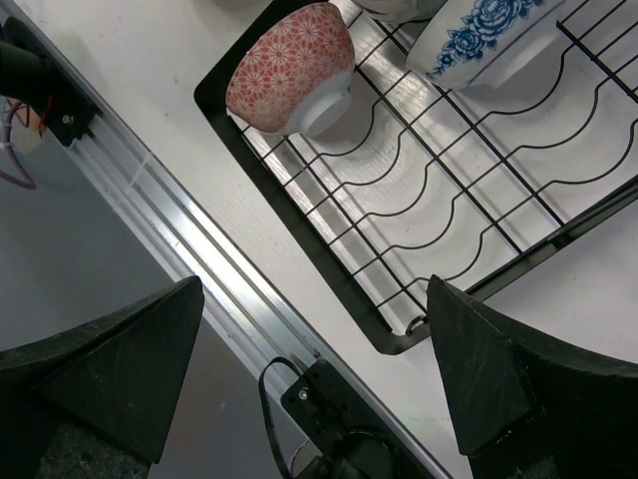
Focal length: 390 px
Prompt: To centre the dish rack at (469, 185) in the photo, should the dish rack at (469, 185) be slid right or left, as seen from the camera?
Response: Left

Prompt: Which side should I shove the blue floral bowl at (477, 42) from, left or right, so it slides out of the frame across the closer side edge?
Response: Left

